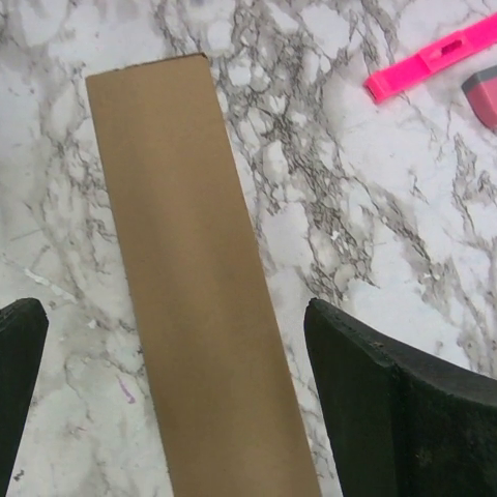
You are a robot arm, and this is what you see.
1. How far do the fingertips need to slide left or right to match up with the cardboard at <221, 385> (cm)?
1.9 cm to the right
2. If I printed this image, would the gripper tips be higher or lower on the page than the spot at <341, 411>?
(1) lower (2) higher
(2) higher
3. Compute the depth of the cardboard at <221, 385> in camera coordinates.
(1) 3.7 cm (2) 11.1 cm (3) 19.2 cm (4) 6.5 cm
(3) 19.2 cm
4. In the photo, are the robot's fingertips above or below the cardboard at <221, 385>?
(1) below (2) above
(2) above
